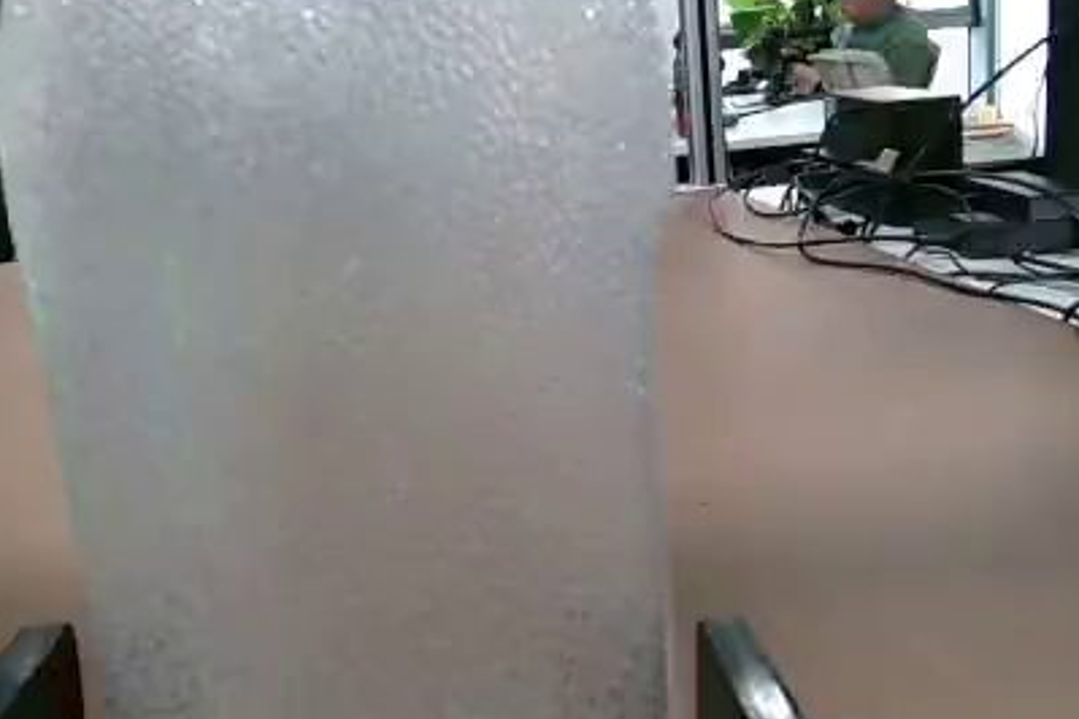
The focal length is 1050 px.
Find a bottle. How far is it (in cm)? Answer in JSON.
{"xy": [333, 63], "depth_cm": 10.5}
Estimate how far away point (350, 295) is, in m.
0.11
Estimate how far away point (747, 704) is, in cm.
11.6
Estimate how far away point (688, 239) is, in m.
1.04
